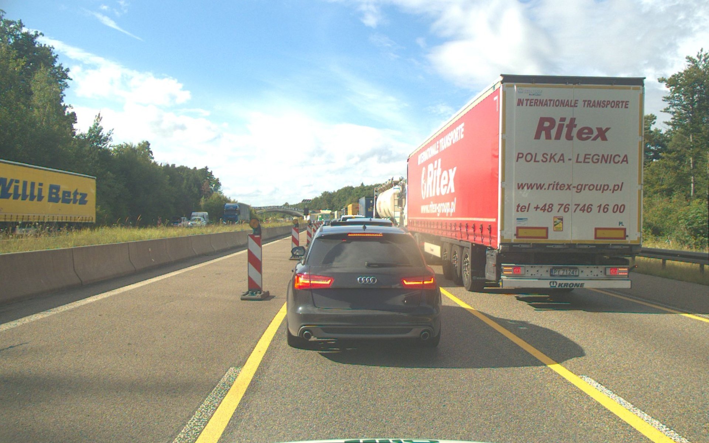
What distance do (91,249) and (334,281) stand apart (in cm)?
1000

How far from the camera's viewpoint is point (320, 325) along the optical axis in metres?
6.36

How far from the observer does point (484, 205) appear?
1025 centimetres

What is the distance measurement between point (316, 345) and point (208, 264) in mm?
14469

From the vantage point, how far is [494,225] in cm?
1083

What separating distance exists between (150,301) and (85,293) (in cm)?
194

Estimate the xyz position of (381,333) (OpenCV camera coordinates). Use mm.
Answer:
(225, 1173, 6350)

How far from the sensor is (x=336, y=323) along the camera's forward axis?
6370mm

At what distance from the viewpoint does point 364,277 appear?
253 inches

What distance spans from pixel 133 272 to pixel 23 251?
4.75 metres

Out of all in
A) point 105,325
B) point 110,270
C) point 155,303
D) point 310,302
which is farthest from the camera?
point 110,270

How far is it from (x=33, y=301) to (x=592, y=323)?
31.9 feet

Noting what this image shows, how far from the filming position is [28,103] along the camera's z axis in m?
49.1

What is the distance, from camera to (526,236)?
1026 centimetres

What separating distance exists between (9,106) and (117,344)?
1911 inches

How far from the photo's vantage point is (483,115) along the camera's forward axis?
11.9 meters

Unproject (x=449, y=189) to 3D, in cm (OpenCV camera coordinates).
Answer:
(231, -69, 1533)

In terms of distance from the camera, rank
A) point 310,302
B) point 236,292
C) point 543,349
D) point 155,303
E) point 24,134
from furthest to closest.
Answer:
point 24,134 → point 236,292 → point 155,303 → point 543,349 → point 310,302

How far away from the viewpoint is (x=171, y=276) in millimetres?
15820

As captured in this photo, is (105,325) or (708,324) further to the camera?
(708,324)

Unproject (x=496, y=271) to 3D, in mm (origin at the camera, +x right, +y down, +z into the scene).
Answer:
(2369, 898, 10377)

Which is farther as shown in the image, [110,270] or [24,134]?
[24,134]

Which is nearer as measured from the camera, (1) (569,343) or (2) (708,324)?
(1) (569,343)
